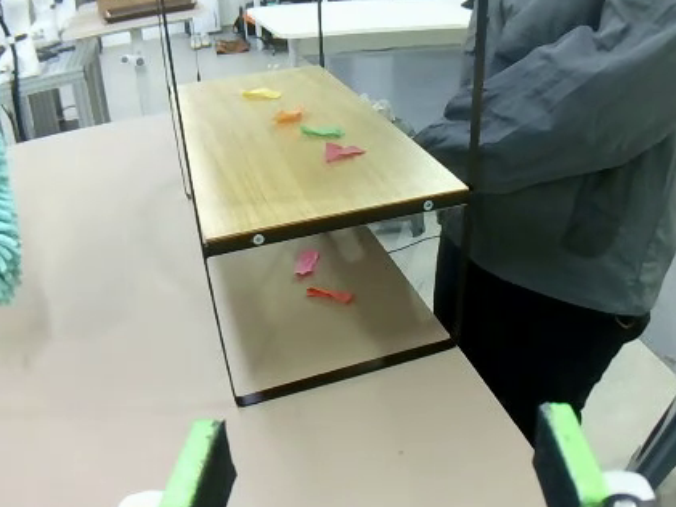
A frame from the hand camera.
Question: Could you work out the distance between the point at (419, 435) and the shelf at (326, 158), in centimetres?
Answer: 24.1cm

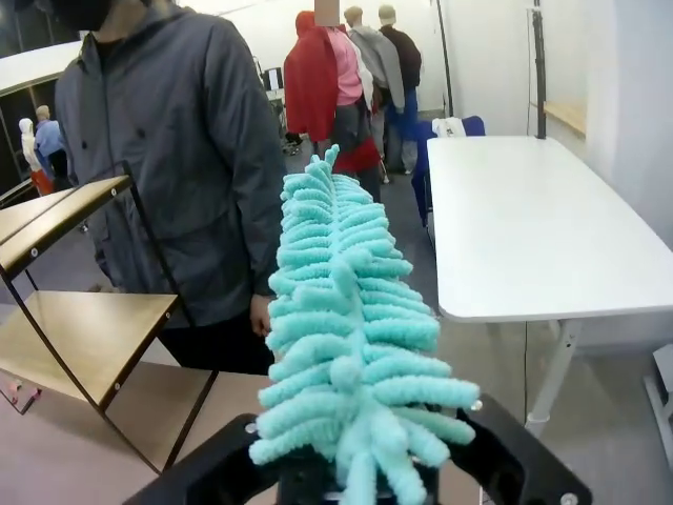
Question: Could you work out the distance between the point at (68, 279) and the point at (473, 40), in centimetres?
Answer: 415.1cm

